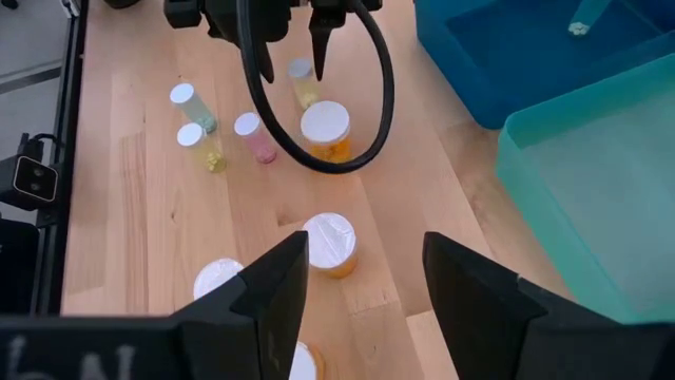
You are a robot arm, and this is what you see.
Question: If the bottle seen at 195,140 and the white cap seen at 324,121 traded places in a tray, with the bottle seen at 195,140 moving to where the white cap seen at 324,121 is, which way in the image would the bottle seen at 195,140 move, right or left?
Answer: Right.

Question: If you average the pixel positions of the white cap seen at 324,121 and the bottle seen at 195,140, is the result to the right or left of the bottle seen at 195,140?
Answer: Right.

